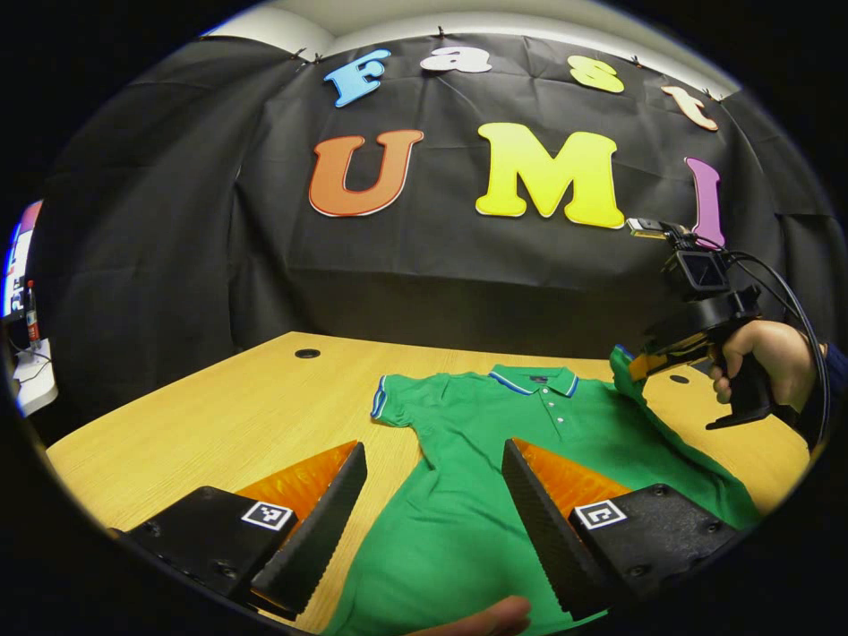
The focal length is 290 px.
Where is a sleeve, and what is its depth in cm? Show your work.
Position in the image: (405, 395)
Opposite edges: (372, 401), (441, 400)
Span in pixels = √((441 - 372)² + (401 - 400)²) = 69 px
True span ≈ 9.5 cm
Depth = focal length · true span / span in pixels = 290 · 9.5 / 69 = 39.9 cm
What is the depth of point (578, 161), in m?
0.490
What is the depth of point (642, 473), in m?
0.206
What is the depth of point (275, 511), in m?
0.062
